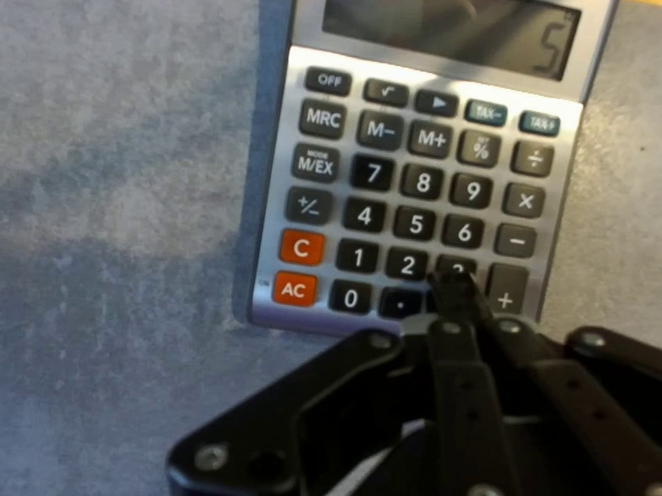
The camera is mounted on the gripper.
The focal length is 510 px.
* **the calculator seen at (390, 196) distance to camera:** 16.9 cm
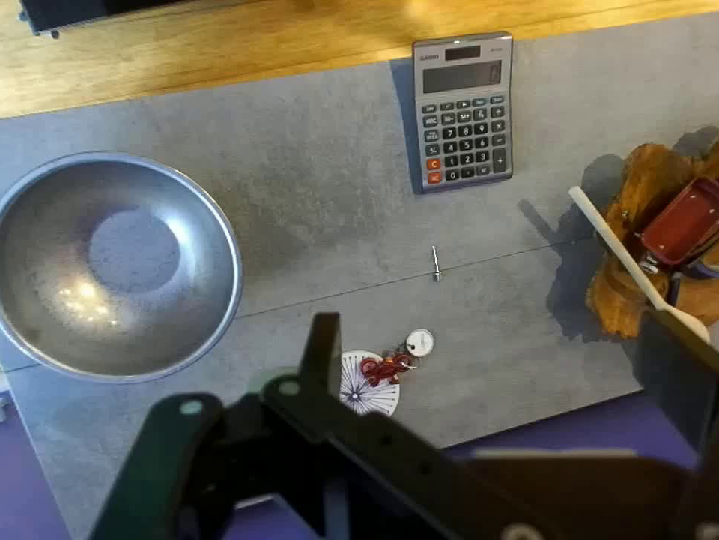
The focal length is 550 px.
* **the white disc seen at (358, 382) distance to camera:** 61.3 cm
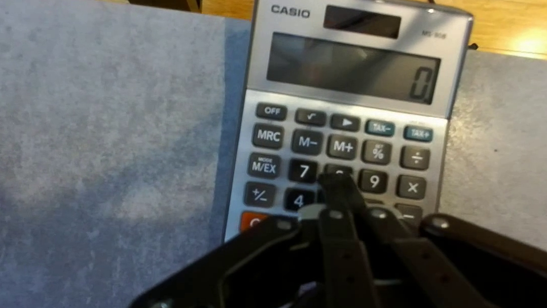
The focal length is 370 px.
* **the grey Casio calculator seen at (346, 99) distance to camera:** 18.2 cm
